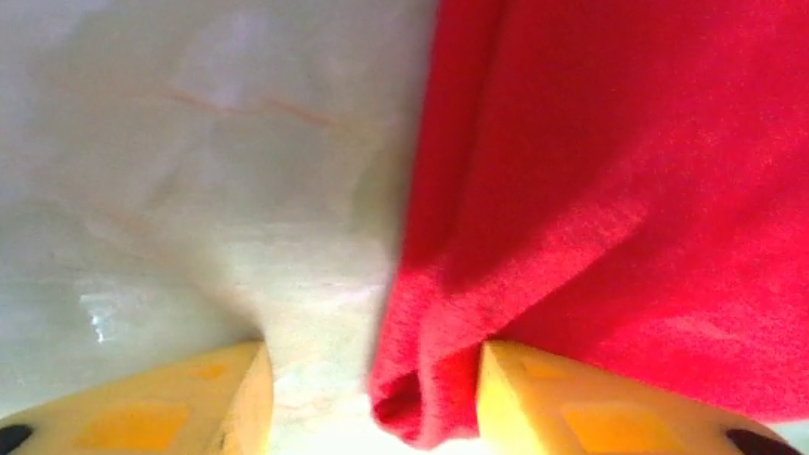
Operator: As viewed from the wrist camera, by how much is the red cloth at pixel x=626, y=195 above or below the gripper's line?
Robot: Target offset 2.9 centimetres up.
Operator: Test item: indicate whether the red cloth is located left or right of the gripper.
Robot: From what I can see, right.
